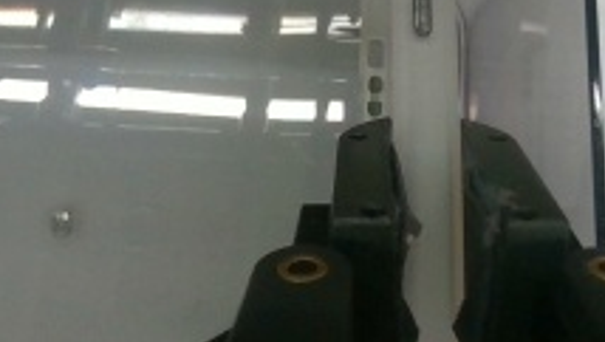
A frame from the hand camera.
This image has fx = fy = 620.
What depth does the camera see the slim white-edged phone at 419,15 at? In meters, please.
approximately 0.084 meters
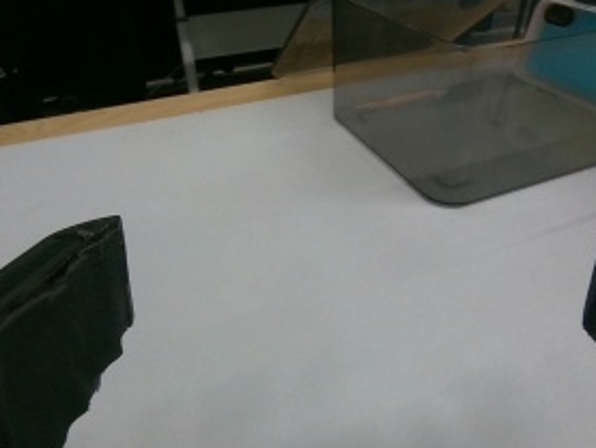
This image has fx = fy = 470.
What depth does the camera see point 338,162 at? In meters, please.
approximately 0.339 meters
